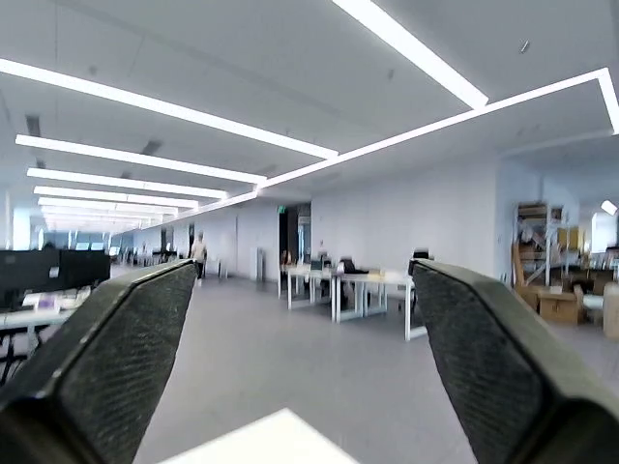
Depth reading at the surface at (538,321) (meters)?

Estimated at 0.070 m.

How far off is the surface at (448,282) from whoever took this picture (meters)?

That's 0.073 m.

Is the surface at (105,333) nearer than 0.05 m to the camera or not?

nope

How much distance separates the camera from the surface at (99,315) (meters)?

Looks like 0.063 m.

What is the true 3D distance from the surface at (52,369) to the surface at (538,321) (meters)?

Somewhere around 0.105 m.

What distance is there between the surface at (99,315) and the surface at (79,321) (meters)?

About 0.004 m.

Please tell me the depth of the surface at (509,392) as seen from the camera. Report lengths in meters.

0.079 m or so.

